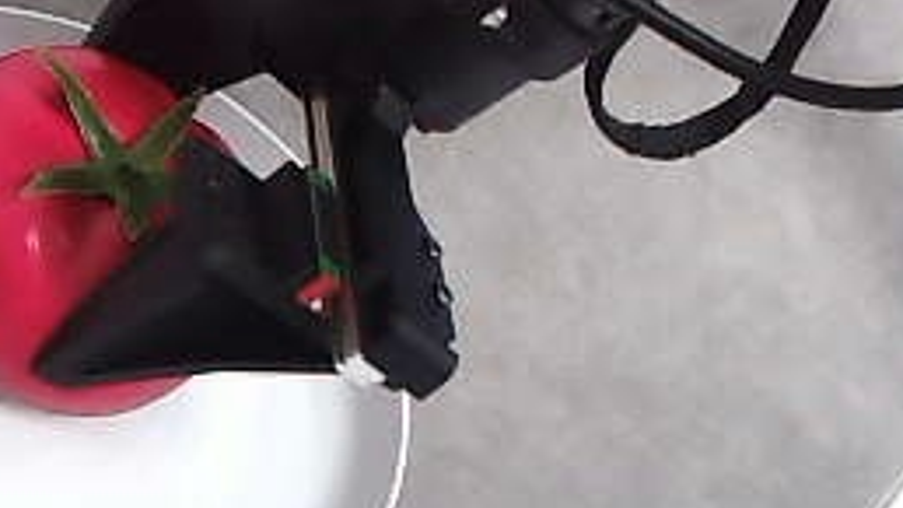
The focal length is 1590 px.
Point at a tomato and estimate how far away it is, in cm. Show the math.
Pixel: (33, 197)
Edge pixels: (39, 406), (49, 49)
Apparent size = sqrt((49 - 39)**2 + (406 - 49)**2) = 357 px
Real size ~ 7.9 cm
Distance from the camera = focal length * real size / apparent size = 1590 * 7.9 / 357 = 35.2 cm
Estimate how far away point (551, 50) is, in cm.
31.0
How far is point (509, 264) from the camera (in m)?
0.484
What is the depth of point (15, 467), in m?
0.377
